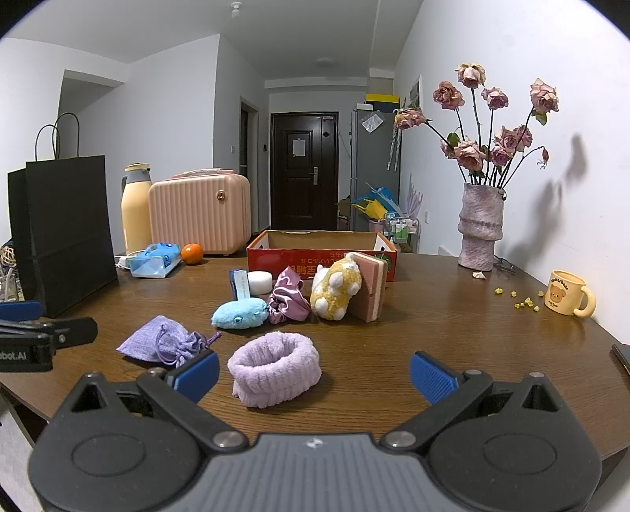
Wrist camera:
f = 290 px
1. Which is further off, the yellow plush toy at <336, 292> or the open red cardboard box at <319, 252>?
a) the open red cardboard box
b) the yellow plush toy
a)
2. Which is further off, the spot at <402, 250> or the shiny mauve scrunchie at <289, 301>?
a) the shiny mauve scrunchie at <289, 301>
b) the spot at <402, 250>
b)
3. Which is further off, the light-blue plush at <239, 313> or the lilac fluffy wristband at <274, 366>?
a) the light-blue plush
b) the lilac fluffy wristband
a)
